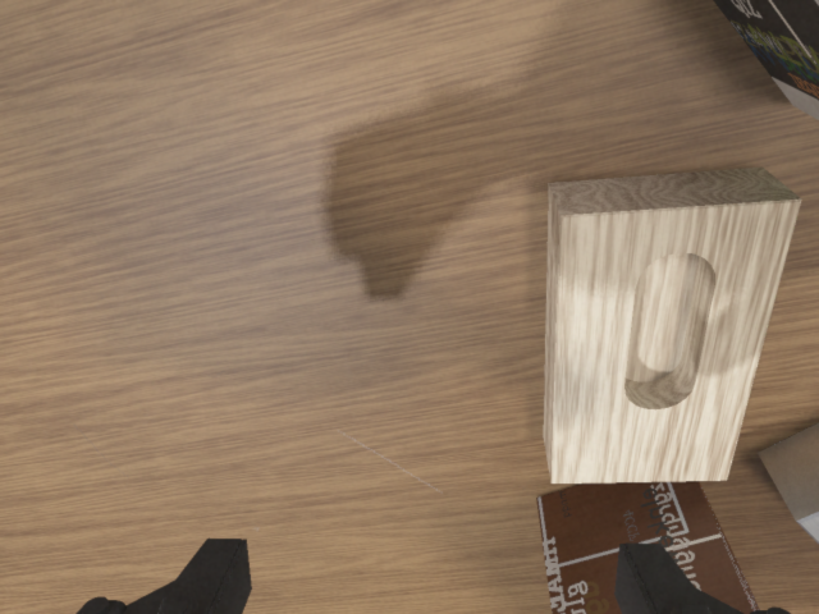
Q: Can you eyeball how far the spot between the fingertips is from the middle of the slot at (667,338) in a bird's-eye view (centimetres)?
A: 6.7
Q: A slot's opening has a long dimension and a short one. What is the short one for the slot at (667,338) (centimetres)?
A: 1.9
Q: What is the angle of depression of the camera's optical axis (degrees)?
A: 57
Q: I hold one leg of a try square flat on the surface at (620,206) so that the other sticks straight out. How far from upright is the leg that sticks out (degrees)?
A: 88
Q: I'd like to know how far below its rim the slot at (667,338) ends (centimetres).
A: 1.2
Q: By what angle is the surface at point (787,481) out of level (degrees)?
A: 90
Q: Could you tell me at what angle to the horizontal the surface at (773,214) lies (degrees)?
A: 0
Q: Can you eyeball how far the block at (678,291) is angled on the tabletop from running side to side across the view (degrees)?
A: 84
